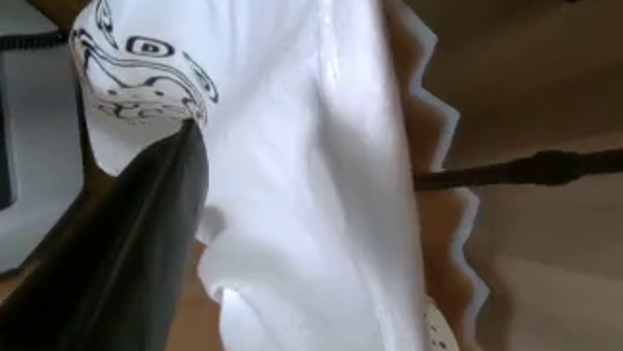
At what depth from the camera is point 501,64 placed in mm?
1140

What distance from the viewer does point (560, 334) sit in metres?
1.047

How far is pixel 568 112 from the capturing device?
3.175ft

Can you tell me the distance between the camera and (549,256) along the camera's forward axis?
105.6cm

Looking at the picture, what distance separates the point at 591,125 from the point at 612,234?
173mm

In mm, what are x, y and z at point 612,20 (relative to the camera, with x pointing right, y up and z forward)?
(440, 227, 851)

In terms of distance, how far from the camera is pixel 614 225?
89.4cm

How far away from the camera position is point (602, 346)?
3.096 feet

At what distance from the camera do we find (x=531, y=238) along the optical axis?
3.618ft

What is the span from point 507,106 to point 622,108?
0.991 feet

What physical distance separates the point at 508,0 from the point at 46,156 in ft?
2.646

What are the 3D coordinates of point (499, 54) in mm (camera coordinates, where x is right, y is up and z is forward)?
(361, 231, 1145)

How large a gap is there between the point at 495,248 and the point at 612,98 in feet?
1.498

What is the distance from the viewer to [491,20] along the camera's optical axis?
1.155 meters

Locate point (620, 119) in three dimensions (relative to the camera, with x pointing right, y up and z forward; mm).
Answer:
(453, 81, 853)

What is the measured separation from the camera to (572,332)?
3.335 feet

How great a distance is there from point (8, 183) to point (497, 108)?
33.10 inches
